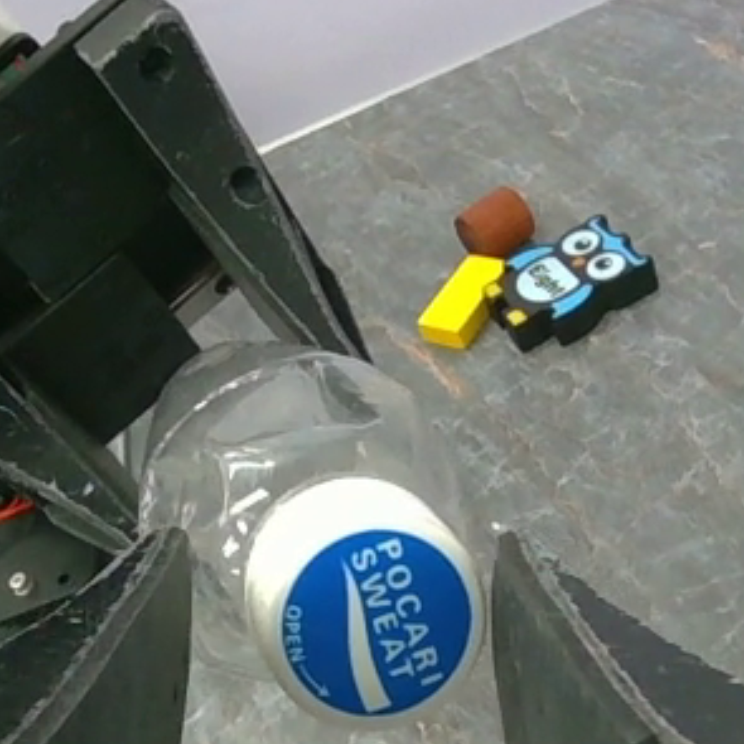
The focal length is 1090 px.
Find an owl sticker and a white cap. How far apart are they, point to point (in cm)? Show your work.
Owl sticker: at (576, 278), depth ≈ 49.2 cm
White cap: at (361, 571), depth ≈ 13.7 cm
Gap in the image plane ≈ 13.0 cm
Depth gap = 49.2 − 13.7 = 35.5 cm
Total distance = √(gap in the image plane² + depth gap²) = √(13.0² + 35.5²) = 37.8 cm
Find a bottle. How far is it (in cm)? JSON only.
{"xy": [293, 467], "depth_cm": 15.9}
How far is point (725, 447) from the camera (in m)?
0.422
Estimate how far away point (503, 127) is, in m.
0.633
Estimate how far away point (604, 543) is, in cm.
41.1
